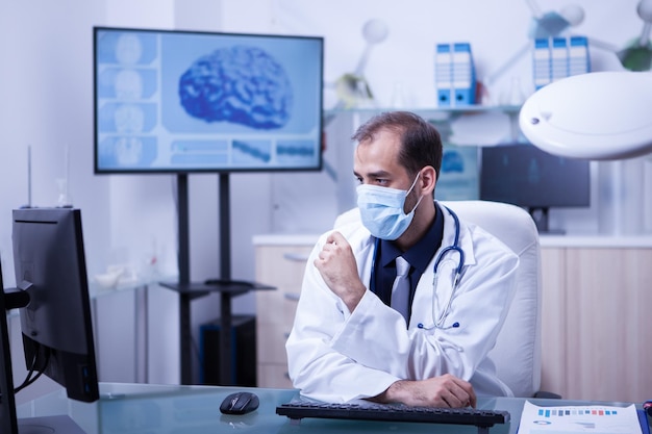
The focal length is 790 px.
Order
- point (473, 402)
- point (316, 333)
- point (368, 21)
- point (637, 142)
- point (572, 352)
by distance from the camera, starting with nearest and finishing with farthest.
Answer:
point (637, 142)
point (473, 402)
point (316, 333)
point (572, 352)
point (368, 21)

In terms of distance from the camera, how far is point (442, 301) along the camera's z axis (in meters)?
1.75

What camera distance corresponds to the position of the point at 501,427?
1.33 metres

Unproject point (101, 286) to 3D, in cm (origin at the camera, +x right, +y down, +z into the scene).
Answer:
(-87, 27, 309)

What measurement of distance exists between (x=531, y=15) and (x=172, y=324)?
2.22m

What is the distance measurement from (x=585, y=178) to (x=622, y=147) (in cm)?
264

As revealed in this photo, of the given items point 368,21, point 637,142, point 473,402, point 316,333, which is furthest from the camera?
point 368,21

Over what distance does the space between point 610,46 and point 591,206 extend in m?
0.75

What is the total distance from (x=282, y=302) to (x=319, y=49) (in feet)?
3.62

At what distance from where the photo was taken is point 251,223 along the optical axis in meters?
4.12

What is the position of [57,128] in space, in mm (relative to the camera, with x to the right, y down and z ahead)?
(-1076, -355, 3186)

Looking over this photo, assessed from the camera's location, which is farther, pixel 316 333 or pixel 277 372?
pixel 277 372

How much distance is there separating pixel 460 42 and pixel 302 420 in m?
2.84

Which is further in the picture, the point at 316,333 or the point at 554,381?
the point at 554,381

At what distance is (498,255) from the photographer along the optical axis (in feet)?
5.88

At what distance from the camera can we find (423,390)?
1542mm

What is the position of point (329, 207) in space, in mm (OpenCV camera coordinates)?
(19, -48, 4066)

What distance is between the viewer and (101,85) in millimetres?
3047

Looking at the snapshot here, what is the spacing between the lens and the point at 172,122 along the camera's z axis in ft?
10.4

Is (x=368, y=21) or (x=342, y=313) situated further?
(x=368, y=21)

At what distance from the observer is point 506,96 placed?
3.77 metres

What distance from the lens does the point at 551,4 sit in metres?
3.76

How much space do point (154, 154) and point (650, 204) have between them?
7.34 feet
